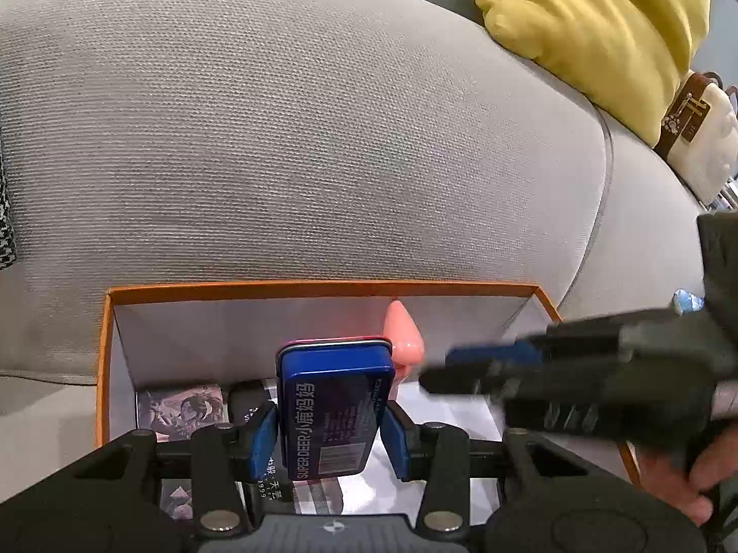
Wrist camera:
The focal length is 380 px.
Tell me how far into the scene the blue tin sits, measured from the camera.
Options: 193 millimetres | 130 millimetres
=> 130 millimetres
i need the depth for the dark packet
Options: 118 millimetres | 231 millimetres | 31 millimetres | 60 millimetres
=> 231 millimetres
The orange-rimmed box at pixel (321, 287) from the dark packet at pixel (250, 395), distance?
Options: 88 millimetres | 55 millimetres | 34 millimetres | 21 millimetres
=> 88 millimetres
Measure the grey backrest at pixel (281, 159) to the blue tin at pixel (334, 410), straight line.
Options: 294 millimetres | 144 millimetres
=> 144 millimetres
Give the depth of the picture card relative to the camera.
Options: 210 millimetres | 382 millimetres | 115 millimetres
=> 210 millimetres
